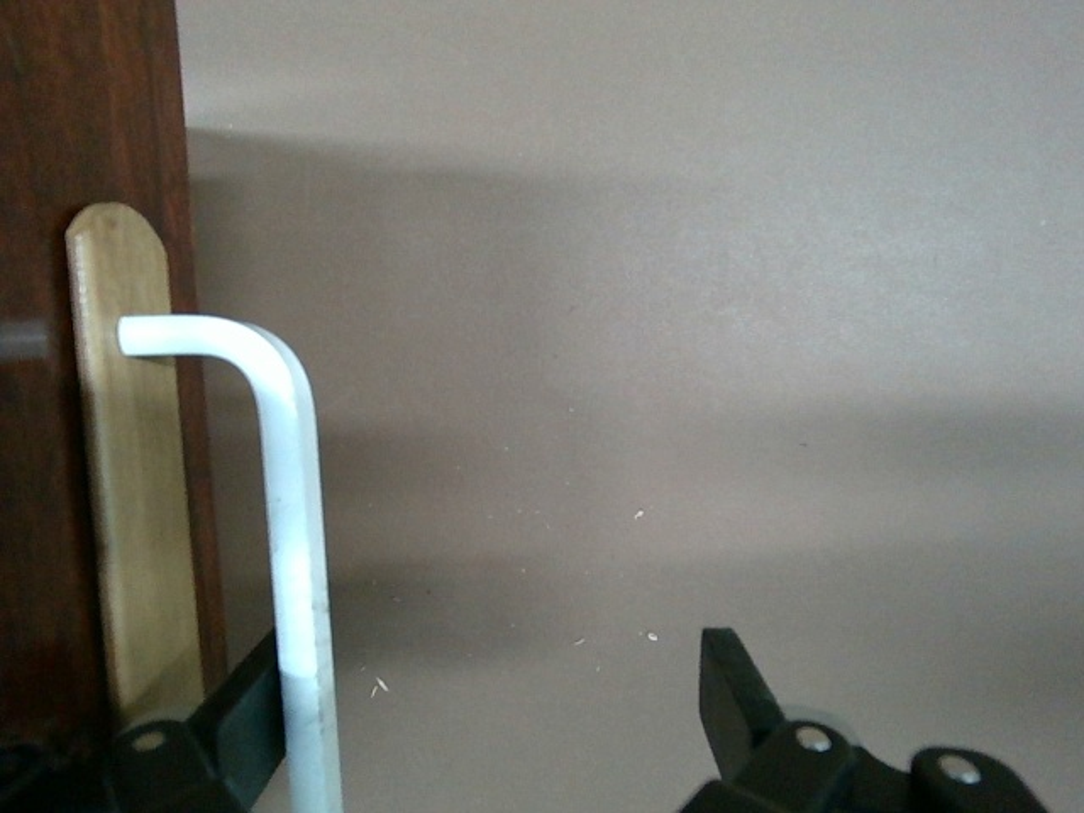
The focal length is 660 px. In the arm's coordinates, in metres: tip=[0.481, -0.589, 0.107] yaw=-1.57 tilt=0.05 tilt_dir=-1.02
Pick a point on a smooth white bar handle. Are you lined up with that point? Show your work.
Smooth white bar handle: pixel (276, 376)
Spot straight below the gripper: (512, 541)
Offset right in the image: about -0.037 m
Offset up in the image: about 0.073 m
Image right, in the arm's axes = (cos(yaw), sin(yaw)) = (cos(-1.57), sin(-1.57)) = (0.001, -1.000)
Image up, in the arm's axes = (-sin(yaw), cos(yaw)) = (1.000, 0.001)
Move = offset right * image right + offset up * image up = -0.037 * (0.001, -1.000) + 0.073 * (1.000, 0.001) = (0.073, 0.037) m
New position = tip + move = (0.481, -0.589) + (0.073, 0.037) = (0.554, -0.552) m
Length of the move = sqrt(0.073^2 + 0.037^2) = 0.082 m
Lined up (within 0.02 m)? 0.082 >= 0.02, so no
